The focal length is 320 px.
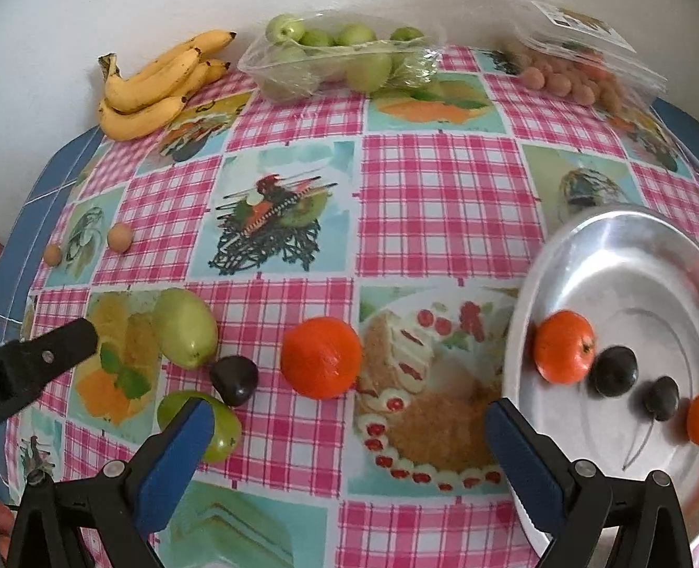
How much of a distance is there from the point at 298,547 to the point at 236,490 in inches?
1.88

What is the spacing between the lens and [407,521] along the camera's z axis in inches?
5.03

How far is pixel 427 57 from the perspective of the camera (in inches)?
8.35

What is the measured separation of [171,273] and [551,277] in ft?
0.82

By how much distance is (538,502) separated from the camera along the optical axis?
59 mm

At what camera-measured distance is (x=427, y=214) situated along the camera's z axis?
0.20m

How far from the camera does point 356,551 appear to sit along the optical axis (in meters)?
0.12

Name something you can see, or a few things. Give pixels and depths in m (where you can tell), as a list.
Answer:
- dark plum [235, 379]: 0.154 m
- metal tray [662, 274]
- orange [321, 357]: 0.137 m

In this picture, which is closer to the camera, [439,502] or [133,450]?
[439,502]

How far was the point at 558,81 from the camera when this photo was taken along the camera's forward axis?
229 mm

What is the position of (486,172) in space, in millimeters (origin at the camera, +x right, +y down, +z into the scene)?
(98, -82, 206)

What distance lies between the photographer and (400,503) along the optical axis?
0.436ft

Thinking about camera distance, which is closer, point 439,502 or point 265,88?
point 439,502

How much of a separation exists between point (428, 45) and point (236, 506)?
0.36m

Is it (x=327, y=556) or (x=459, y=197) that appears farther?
(x=459, y=197)

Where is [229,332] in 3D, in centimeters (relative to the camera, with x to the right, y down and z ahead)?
(-7.4, 3.0, 18.7)

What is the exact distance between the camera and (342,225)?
206 millimetres

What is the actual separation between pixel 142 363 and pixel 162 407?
0.06 m
